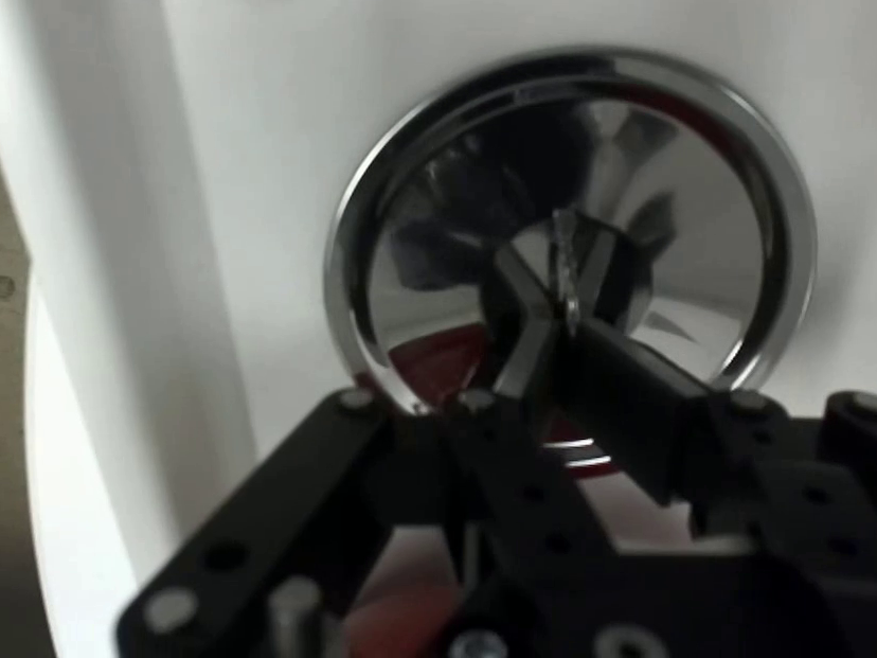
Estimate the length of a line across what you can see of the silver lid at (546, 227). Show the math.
Real span ~ 9.9 cm
Opposite edges: (330, 245), (809, 206)
Span in pixels = sqrt((809 - 330)**2 + (245 - 206)**2) = 481 px
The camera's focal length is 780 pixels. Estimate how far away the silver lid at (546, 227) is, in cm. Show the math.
Distance = focal length * real span / span in pixels = 780 * 9.9 / 481 = 16.1 cm
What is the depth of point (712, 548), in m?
0.098
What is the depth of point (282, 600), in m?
0.085
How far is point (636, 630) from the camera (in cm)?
7.4
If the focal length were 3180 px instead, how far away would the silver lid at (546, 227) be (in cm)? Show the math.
Distance = focal length * real span / span in pixels = 3180 * 9.9 / 481 = 65.5 cm
